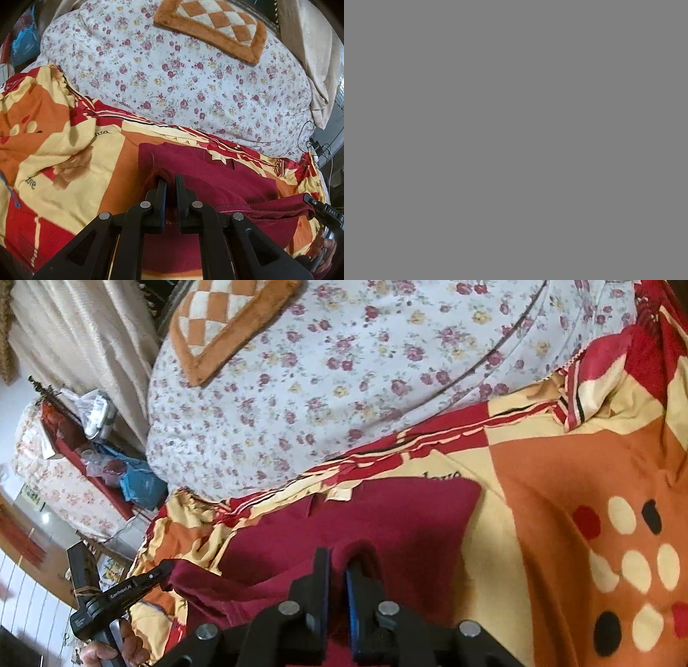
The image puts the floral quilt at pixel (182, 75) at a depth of 37 centimetres.
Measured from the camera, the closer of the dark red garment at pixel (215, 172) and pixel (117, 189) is pixel (117, 189).
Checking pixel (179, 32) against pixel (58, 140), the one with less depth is pixel (58, 140).
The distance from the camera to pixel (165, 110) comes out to 39 centimetres.
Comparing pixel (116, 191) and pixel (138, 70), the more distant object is pixel (138, 70).
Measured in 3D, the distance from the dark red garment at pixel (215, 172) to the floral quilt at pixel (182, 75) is 30 centimetres.
